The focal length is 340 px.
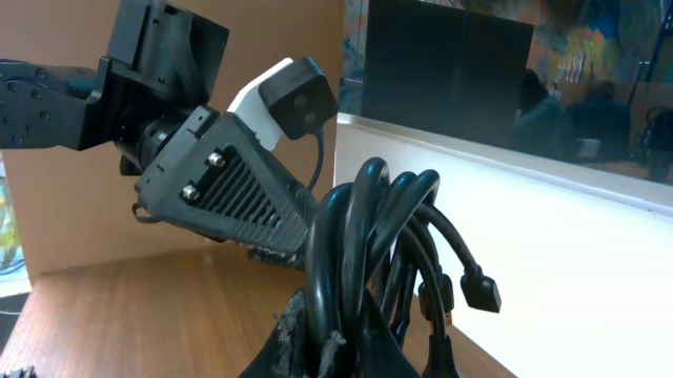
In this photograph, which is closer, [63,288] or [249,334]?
[249,334]

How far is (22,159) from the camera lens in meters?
0.739

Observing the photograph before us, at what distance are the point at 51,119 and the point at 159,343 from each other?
547 mm

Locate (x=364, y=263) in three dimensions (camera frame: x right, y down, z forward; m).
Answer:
(0.007, 0.018, 0.081)

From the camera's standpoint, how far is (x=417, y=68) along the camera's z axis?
1.530m

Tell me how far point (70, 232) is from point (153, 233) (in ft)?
0.586

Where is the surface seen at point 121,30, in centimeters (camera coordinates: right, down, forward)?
(-14.5, -10.7, 23.1)

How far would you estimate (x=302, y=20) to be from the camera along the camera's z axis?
3.076ft

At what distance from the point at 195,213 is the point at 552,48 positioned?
195.3 cm

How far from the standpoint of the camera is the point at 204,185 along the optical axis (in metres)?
0.173

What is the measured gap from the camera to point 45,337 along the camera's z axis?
623 mm

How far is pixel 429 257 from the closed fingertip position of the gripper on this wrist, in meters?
0.048

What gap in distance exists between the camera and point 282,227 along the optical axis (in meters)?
0.160

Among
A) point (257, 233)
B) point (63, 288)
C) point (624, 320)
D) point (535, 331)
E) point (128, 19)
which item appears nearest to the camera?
point (257, 233)

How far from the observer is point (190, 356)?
611 millimetres

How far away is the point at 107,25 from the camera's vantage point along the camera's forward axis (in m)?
0.721

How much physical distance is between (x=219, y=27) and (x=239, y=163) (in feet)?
0.422

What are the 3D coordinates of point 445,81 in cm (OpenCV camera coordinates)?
(51.4, -49.0, 156.9)

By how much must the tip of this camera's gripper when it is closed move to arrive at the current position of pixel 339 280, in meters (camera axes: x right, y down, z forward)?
(0.001, -0.014, -0.018)

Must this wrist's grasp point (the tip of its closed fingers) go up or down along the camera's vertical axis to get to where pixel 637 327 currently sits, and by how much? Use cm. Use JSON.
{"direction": "down", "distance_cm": 15.6}

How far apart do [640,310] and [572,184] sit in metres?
0.189

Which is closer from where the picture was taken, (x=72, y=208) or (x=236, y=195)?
(x=236, y=195)

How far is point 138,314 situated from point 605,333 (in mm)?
828

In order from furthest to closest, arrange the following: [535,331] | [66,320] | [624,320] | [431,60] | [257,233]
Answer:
[431,60], [66,320], [535,331], [624,320], [257,233]

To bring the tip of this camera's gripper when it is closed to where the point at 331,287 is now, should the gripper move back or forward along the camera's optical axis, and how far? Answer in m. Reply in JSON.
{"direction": "back", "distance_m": 0.020}

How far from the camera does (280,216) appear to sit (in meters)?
0.161

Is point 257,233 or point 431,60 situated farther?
point 431,60
